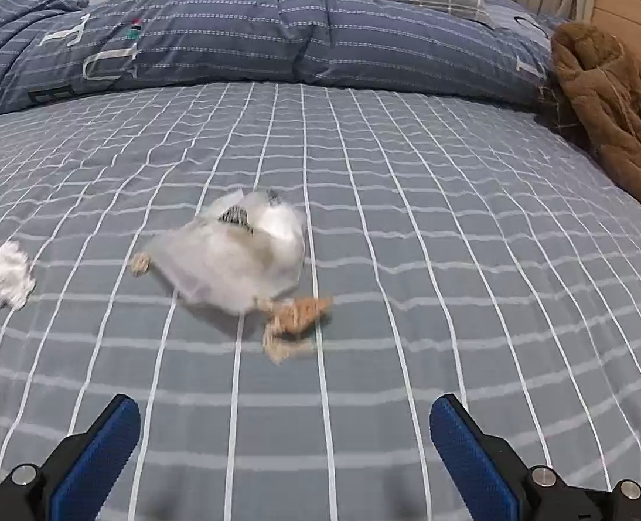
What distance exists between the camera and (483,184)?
40.4 cm

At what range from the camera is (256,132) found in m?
0.473

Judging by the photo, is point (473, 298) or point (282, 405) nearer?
point (282, 405)

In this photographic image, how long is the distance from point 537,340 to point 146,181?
400mm

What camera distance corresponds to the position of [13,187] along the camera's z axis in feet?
1.148

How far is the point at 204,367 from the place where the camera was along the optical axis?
196mm

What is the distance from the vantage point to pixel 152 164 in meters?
0.387

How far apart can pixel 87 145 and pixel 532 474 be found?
1.954 ft

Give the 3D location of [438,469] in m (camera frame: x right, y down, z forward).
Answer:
(0.064, 0.105, 0.157)

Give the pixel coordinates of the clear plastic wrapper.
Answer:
(236, 256)

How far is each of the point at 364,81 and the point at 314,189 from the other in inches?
18.39

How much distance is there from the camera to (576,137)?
2.146ft

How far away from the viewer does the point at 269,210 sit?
256mm

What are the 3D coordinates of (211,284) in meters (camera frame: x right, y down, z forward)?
(-0.069, 0.015, 0.220)

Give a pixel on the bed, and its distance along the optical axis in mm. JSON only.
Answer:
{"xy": [396, 224], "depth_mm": 319}

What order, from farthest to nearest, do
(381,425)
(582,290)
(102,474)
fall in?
1. (582,290)
2. (381,425)
3. (102,474)

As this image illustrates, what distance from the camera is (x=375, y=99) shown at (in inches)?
25.76

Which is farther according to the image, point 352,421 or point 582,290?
point 582,290

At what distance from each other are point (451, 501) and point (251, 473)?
0.105 m
